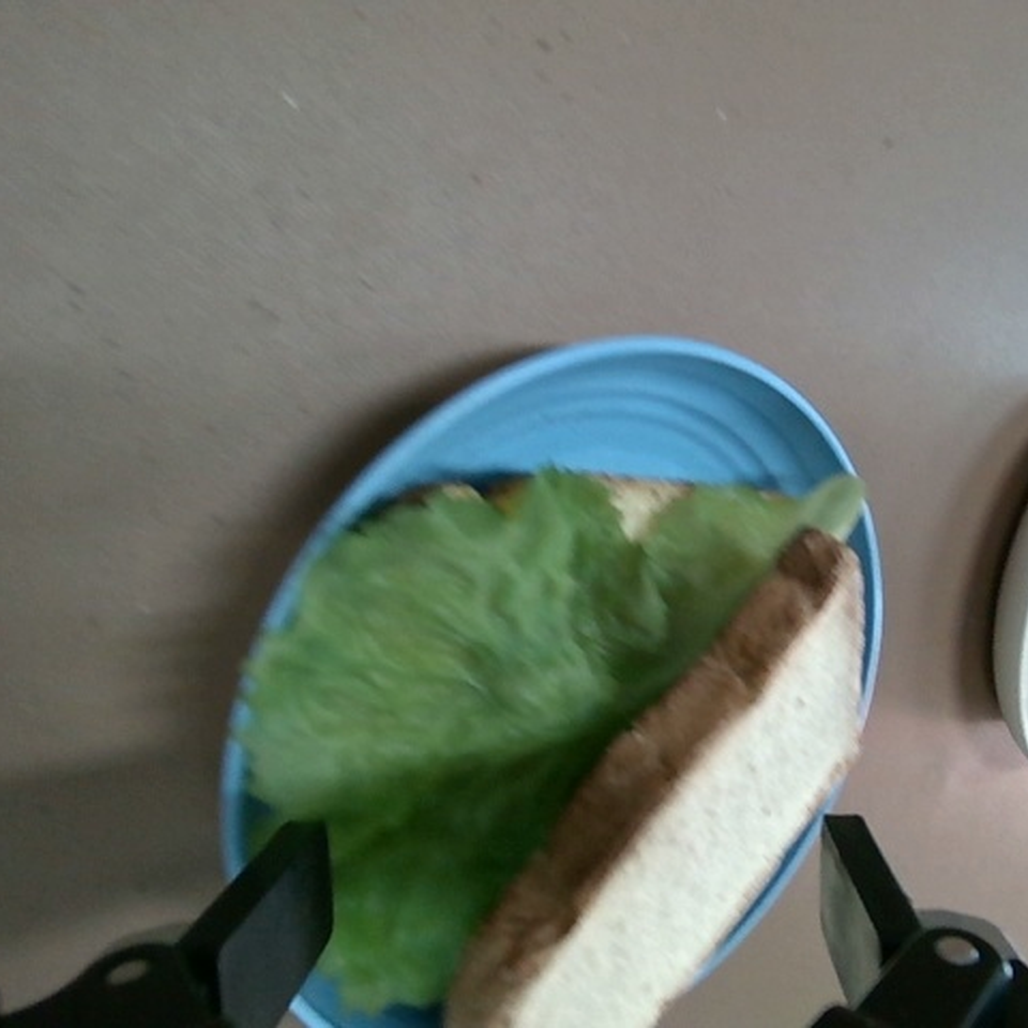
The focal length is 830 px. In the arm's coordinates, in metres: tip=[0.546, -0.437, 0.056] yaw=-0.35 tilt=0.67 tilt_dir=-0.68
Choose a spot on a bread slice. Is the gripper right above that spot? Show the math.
Bread slice: at (679, 825)
Spot straight below the gripper: (526, 787)
Gap right in the picture ≈ 0.021 m
Gap up in the picture ≈ -0.003 m
Picture right, in the arm's axes = (cos(yaw), sin(yaw)) = (cos(-0.35), sin(-0.35)) = (0.939, -0.343)
Picture up, in the arm's axes = (-sin(yaw), cos(yaw)) = (0.343, 0.939)
Move = gap right × picture right + gap up × picture up = 0.021 × (0.939, -0.343) + (-0.003) × (0.343, 0.939) = (0.019, -0.010) m
Target = tip + move = (0.546, -0.437) + (0.019, -0.010) = (0.565, -0.447) m
Length of the move = √(0.019² + (-0.010)²) = 0.021 m
Lined up (within 0.02 m)? 0.021 ≥ 0.02, so no
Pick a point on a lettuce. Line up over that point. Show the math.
Lettuce: at (476, 641)
Spot straight below the gripper: (526, 787)
Gap right in the picture ≈ -0.005 m
Gap up in the picture ≈ 0.033 m
Picture right, in the arm's axes = (cos(yaw), sin(yaw)) = (cos(-0.35), sin(-0.35)) = (0.939, -0.343)
Picture up, in the arm's axes = (-sin(yaw), cos(yaw)) = (0.343, 0.939)
Move = gap right × picture right + gap up × picture up = -0.005 × (0.939, -0.343) + 0.033 × (0.343, 0.939) = (0.007, 0.033) m
Target = tip + move = (0.546, -0.437) + (0.007, 0.033) = (0.553, -0.404) m
Length of the move = √(0.007² + 0.033²) = 0.034 m
Lined up before moving (within 0.02 m)? 0.034 ≥ 0.02, so no
